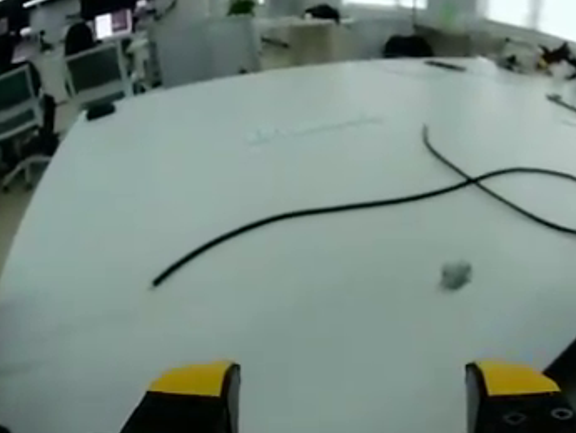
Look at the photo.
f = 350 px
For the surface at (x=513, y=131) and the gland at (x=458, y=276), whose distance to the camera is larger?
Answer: the surface at (x=513, y=131)
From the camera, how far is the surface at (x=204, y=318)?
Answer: approximately 31.7 centimeters
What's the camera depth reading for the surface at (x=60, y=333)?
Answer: approximately 30.0 centimeters
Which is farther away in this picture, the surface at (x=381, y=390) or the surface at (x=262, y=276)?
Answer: the surface at (x=262, y=276)
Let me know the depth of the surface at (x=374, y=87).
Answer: approximately 92.6 centimeters
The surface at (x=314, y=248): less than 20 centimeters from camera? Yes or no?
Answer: no
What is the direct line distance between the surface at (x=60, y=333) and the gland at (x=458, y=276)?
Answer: approximately 41.3 centimeters
